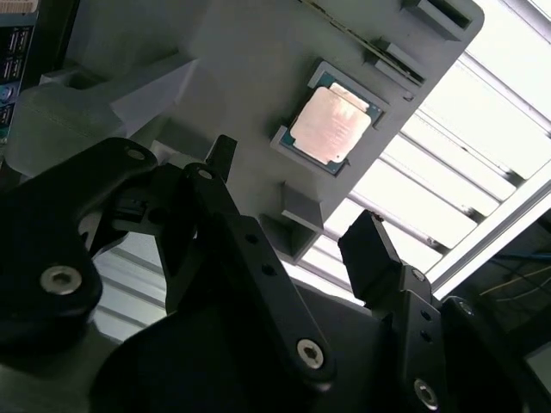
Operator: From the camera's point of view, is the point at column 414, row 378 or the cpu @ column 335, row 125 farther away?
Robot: the cpu @ column 335, row 125
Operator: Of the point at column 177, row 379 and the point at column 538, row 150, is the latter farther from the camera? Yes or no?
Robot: yes
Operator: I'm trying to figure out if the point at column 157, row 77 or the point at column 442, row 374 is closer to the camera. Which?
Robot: the point at column 442, row 374
